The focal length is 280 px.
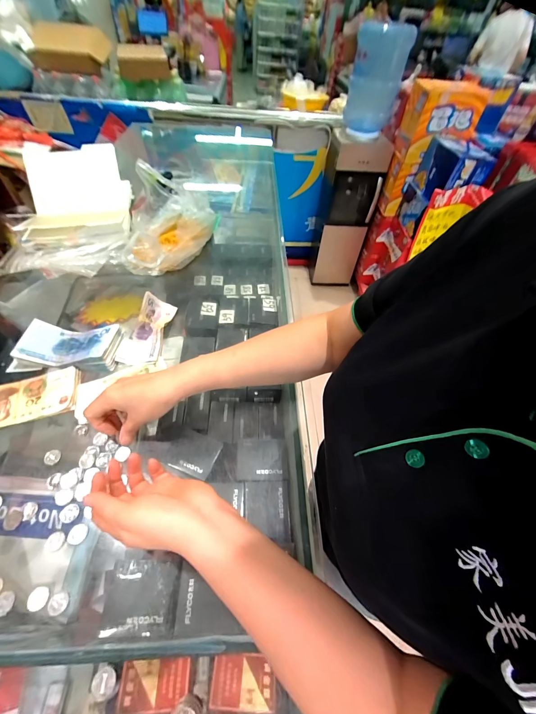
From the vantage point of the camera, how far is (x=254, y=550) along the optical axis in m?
0.242

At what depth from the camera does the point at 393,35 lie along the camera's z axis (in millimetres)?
1167

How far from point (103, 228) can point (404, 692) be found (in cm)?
80.7

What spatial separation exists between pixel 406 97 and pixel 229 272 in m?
1.403

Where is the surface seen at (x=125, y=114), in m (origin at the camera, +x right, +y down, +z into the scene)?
(-0.837, -1.429, 1.658)

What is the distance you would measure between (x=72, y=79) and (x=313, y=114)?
4.758 ft

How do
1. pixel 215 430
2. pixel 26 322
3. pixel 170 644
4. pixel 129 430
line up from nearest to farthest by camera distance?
1. pixel 170 644
2. pixel 129 430
3. pixel 215 430
4. pixel 26 322

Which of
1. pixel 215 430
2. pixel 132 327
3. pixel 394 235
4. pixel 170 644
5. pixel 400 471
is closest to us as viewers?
pixel 400 471

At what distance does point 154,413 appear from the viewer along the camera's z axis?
0.340 meters

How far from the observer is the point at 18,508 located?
0.423 metres

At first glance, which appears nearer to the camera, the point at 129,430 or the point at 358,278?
the point at 129,430

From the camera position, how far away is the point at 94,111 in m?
1.614

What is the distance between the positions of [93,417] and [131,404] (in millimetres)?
53

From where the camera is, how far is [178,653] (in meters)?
0.260

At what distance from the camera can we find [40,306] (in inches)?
51.62

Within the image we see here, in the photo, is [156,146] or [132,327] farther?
[156,146]

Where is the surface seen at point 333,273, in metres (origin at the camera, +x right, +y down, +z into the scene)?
(0.466, -0.601, 2.013)

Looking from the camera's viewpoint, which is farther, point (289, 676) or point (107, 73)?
point (107, 73)

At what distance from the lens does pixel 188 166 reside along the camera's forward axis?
1366 mm

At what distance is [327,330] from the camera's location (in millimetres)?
364

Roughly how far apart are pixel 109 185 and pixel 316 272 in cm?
148.2

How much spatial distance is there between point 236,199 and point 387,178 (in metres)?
0.947

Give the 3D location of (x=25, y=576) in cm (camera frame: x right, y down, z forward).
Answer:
(-33.5, 30.4, 38.8)
